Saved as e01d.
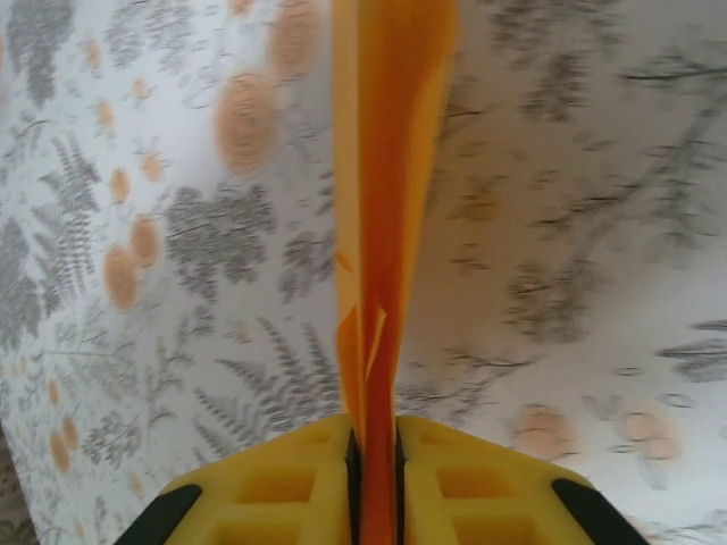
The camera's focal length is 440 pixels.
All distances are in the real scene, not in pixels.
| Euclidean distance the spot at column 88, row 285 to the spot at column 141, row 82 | 149 mm |
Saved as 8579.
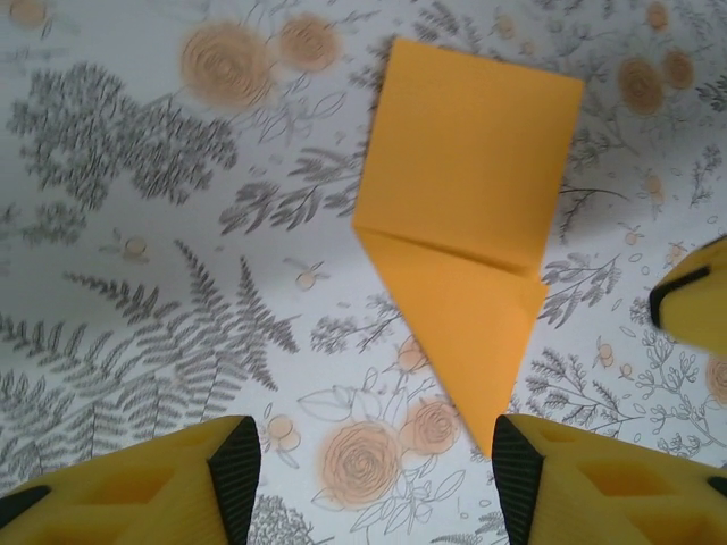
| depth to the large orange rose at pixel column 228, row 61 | 202 mm |
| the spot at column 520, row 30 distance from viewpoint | 260 mm |
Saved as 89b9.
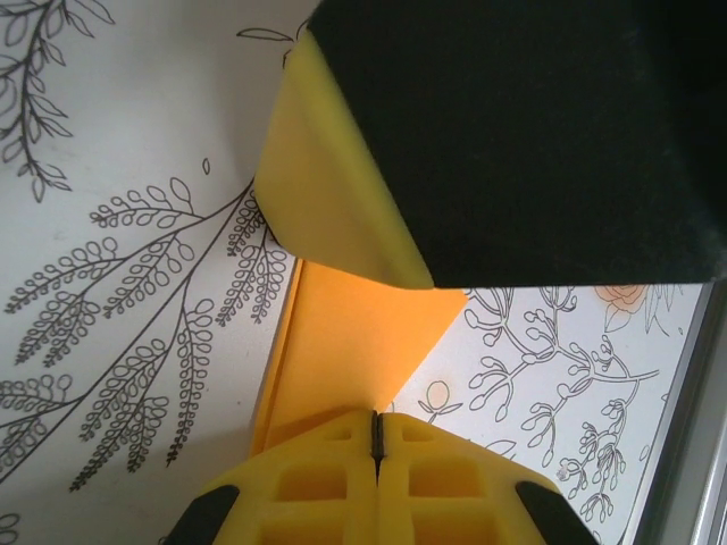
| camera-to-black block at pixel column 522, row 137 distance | 50 mm |
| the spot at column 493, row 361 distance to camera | 117 mm |
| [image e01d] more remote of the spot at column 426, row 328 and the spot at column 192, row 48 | the spot at column 192, row 48 |
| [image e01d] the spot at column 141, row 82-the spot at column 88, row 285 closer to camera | the spot at column 141, row 82 |
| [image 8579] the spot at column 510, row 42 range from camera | 257 mm |
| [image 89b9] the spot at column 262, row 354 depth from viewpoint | 86 mm |
